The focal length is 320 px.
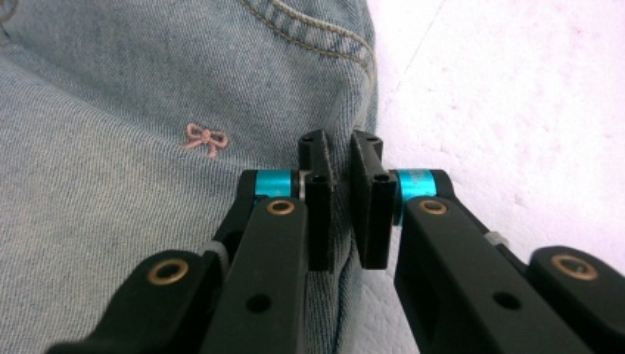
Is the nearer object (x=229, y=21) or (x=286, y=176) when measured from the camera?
(x=286, y=176)

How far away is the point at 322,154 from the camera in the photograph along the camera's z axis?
0.308 ft

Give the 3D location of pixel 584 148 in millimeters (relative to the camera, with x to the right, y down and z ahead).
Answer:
(108, -11, 126)

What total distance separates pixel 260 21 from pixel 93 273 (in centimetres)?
10.6

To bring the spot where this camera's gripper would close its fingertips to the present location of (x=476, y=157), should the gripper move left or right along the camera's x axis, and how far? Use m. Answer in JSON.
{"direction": "right", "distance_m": 0.055}

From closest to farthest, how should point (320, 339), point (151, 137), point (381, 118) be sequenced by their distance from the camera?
point (320, 339) → point (151, 137) → point (381, 118)

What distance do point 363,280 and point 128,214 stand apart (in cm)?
7.6

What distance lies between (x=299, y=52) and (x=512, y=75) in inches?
3.73

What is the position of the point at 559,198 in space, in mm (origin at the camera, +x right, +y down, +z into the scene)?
(91, 8, 118)

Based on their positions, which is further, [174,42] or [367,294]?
[174,42]

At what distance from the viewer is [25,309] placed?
91 mm

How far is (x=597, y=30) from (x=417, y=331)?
17.2cm

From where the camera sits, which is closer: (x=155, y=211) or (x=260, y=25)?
(x=155, y=211)

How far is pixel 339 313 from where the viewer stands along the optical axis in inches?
3.58

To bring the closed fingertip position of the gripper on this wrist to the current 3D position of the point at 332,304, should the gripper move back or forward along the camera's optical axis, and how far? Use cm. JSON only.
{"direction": "back", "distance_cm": 2.3}

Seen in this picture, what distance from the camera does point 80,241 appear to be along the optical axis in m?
0.098

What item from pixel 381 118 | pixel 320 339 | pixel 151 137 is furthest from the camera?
pixel 381 118

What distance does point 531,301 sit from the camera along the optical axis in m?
0.051

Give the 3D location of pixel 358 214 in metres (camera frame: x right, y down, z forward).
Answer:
(0.013, 0.011, 0.091)

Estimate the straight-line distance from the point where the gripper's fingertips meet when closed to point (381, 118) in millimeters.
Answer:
41

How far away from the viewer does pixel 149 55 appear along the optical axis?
0.395 feet

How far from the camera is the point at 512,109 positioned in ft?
0.437

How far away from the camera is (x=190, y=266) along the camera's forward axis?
2.41 inches

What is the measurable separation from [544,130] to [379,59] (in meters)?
0.074

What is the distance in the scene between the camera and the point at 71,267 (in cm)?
9.5

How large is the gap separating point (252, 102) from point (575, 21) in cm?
16.1

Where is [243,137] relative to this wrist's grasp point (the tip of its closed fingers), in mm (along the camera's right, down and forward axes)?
(-33, -20, 2)
